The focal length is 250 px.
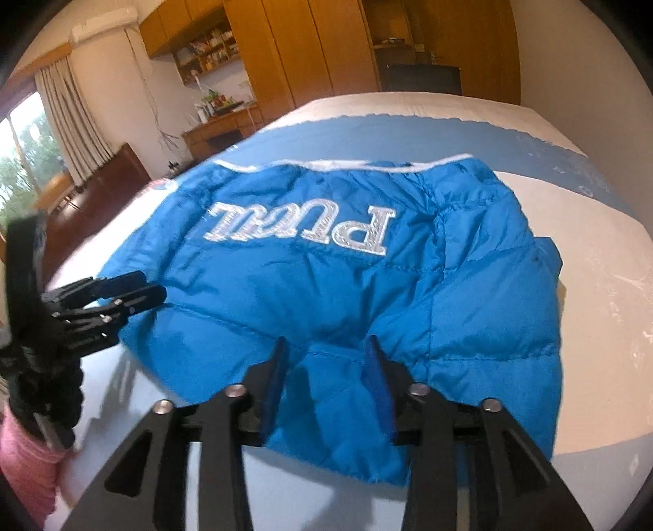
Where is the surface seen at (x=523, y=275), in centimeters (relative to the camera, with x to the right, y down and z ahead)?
(11.6, -0.2, 11.5)

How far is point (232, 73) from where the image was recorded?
2059 mm

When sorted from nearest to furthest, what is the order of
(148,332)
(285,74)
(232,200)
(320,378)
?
(320,378)
(148,332)
(232,200)
(285,74)

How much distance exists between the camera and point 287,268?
16.7 centimetres

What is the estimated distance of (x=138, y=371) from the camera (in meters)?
0.189

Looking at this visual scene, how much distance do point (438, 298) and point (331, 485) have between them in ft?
0.393

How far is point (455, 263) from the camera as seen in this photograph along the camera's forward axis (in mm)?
146

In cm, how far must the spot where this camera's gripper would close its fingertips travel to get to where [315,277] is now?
5.1

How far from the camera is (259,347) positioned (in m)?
0.139

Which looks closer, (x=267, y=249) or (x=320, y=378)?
(x=320, y=378)

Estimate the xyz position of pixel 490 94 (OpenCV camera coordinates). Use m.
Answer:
(1.534, -1.743, 1.497)

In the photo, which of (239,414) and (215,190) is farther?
(215,190)

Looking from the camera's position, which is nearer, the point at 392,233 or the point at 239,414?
the point at 239,414

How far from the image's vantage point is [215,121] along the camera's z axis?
2072 mm

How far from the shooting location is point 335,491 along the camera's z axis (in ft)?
0.315

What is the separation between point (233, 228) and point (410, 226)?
15.9 cm

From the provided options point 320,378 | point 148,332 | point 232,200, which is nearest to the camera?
point 320,378

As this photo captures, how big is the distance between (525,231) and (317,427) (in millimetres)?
177

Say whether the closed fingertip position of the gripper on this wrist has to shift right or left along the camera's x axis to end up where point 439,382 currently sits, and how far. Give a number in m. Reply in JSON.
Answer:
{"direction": "right", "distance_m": 0.054}

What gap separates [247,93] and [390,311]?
322.9 cm

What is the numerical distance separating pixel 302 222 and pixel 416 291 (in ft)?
0.347

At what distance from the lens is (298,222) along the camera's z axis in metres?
0.201

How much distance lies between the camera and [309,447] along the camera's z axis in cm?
10.0

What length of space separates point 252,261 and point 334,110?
2.475 feet

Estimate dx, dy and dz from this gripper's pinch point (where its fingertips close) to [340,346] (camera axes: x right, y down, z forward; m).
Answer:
(0.006, 0.001, 0.008)

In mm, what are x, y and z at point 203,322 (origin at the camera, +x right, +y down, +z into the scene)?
(-86, 30, 158)

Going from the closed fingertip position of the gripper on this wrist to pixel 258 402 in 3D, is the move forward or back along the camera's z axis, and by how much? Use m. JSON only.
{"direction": "back", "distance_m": 0.056}
